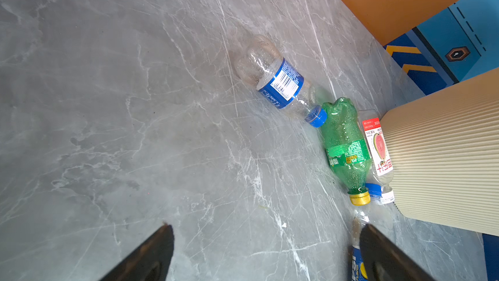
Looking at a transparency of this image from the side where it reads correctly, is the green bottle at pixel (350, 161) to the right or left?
right
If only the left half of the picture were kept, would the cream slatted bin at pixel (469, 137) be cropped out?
yes
